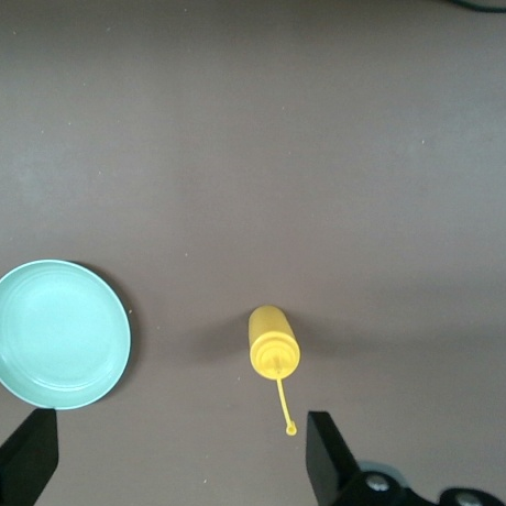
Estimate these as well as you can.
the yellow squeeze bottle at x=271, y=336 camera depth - 41.3 cm
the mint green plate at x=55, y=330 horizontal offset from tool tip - Left 19.6 cm
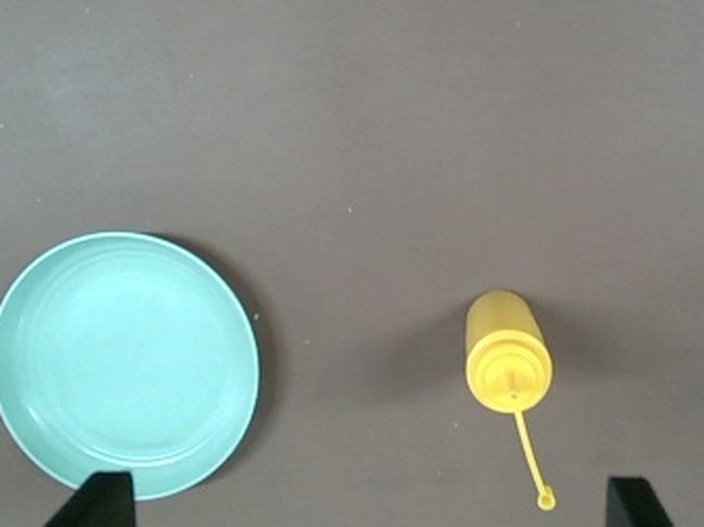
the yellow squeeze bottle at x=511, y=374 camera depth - 43.6 cm
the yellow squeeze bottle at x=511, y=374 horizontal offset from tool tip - Right 5.7 cm
